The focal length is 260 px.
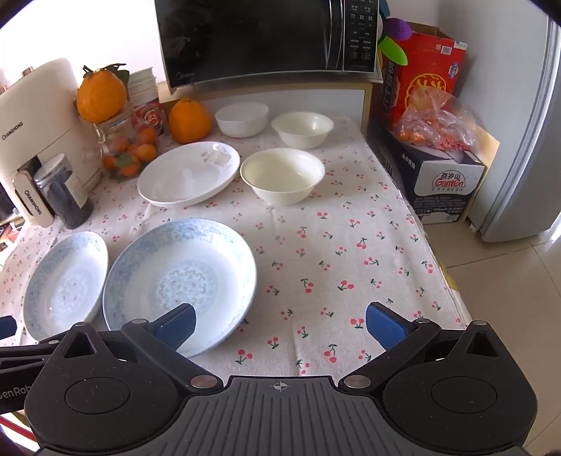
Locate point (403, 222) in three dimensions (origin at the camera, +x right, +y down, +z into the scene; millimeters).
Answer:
(160, -26, 319)

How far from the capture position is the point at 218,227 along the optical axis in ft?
0.962

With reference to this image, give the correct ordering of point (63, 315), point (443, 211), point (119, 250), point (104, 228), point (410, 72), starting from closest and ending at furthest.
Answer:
point (63, 315)
point (119, 250)
point (104, 228)
point (410, 72)
point (443, 211)

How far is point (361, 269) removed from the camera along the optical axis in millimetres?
280

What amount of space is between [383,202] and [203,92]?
0.454m

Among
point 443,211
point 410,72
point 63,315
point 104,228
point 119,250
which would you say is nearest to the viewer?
point 63,315

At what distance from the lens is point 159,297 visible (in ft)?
0.842

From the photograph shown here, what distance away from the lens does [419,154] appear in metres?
0.584

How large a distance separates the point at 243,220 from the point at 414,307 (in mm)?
231

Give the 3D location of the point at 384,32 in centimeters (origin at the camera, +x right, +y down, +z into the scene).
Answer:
(23.0, -47.1, 41.5)

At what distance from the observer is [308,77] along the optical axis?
0.525m

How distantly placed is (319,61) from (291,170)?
27.0cm

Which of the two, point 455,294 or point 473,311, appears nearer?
point 455,294

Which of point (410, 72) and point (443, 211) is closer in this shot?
point (410, 72)

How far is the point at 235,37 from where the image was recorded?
38.2 cm

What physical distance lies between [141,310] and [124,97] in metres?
0.359

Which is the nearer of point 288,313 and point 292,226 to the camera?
point 288,313

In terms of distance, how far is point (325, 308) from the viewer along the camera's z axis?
0.251m

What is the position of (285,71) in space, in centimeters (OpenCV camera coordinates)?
(0.8, -34.4, 44.8)

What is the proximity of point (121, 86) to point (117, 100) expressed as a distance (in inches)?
1.12

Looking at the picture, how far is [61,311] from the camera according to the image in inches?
9.41

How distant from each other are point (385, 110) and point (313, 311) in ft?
2.349

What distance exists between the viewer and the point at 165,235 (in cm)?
30.0
